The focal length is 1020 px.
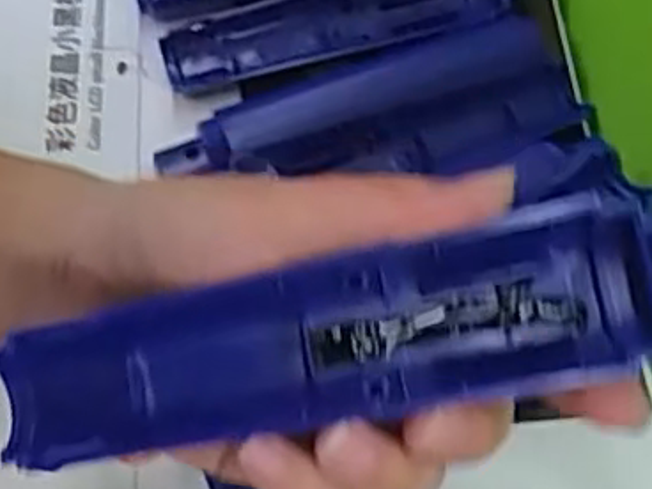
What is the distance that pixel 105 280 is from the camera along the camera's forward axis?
0.814 feet

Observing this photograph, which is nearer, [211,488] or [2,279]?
[2,279]

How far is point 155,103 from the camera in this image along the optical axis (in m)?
0.449

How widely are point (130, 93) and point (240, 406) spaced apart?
0.249 meters

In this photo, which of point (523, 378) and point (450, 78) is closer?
point (523, 378)

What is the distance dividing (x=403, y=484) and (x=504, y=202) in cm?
6.9

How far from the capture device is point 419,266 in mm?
235

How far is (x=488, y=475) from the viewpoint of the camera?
0.352 meters

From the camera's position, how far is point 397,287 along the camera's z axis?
0.239 metres

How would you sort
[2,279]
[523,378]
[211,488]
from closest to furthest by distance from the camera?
[523,378], [2,279], [211,488]

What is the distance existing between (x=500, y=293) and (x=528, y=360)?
0.76 inches

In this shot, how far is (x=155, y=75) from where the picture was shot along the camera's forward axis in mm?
444

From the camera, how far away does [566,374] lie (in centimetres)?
22.5

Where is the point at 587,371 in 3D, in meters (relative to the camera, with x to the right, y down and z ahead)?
(0.058, 0.028, 0.224)

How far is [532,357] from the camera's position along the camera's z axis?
0.228 metres

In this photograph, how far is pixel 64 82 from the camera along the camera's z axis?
43.8cm

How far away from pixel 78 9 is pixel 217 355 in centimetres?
26.6

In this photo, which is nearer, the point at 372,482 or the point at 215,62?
the point at 372,482

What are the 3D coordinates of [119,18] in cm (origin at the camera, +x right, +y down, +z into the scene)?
(-9.1, -9.9, 45.3)

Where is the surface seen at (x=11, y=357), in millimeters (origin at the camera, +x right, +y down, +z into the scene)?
(-73, 26, 236)

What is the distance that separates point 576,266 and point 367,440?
6.3 cm

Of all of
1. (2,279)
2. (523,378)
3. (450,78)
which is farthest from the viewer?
(450,78)

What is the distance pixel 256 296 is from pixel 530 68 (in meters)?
0.235
